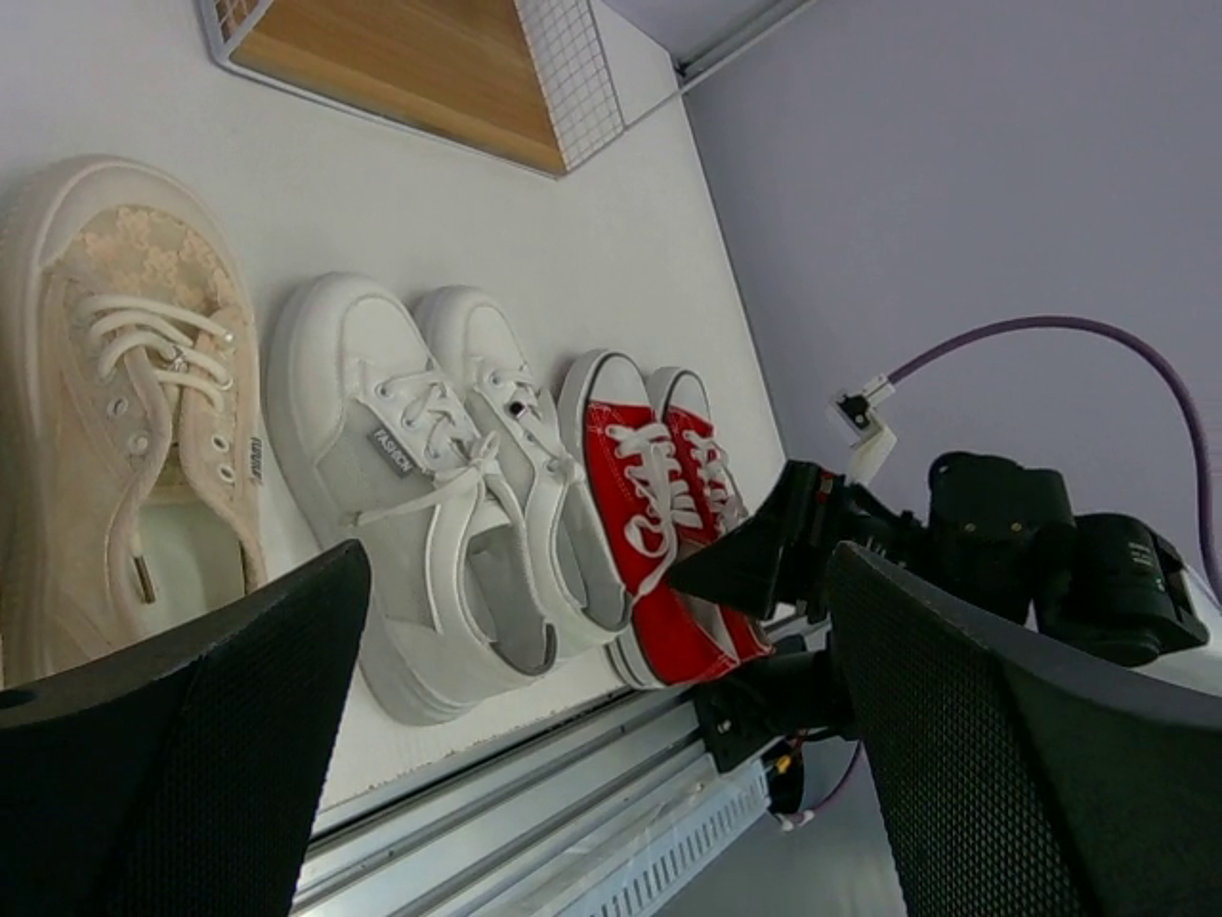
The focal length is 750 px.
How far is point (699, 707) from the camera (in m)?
0.586
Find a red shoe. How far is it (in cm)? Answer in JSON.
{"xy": [676, 640], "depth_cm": 51.1}
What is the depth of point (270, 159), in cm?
42.2
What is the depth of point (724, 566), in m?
0.481
